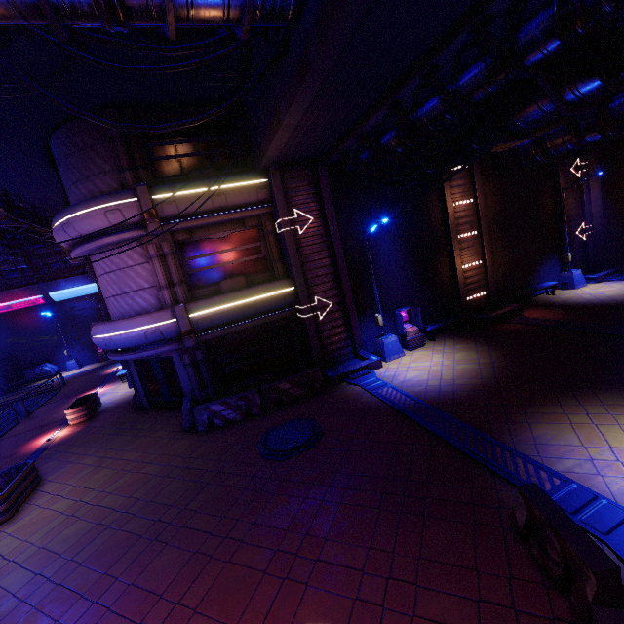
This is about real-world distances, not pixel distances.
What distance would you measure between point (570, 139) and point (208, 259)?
1727 centimetres

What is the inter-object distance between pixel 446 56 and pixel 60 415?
2348 centimetres

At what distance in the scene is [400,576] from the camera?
5.13 m

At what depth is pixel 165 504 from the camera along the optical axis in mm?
8234

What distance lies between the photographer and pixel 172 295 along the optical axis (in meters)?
13.0

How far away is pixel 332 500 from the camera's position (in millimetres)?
7031

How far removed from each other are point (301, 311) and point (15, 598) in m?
11.1

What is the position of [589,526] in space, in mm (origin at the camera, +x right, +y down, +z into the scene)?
(4553, 3529, 5121)

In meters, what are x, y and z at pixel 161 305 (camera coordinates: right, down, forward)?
(-6.33, -0.27, 13.10)

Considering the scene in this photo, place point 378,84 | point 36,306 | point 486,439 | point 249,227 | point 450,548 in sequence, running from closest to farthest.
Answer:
point 450,548 < point 486,439 < point 378,84 < point 249,227 < point 36,306

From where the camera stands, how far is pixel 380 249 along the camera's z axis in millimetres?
15273

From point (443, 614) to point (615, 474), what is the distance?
443cm

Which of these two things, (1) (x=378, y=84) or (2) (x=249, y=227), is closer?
(1) (x=378, y=84)

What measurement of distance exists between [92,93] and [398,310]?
1462 cm

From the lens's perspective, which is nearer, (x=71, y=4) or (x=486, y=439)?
(x=71, y=4)

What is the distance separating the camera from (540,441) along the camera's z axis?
7309mm

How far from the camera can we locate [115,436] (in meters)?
13.2

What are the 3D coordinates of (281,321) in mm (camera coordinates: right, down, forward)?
(-1458, 440, 14812)

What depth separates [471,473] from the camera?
6.86m

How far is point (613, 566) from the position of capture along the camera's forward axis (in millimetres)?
3826

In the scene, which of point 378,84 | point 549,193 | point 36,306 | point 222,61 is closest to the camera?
point 378,84

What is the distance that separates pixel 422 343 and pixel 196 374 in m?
10.5
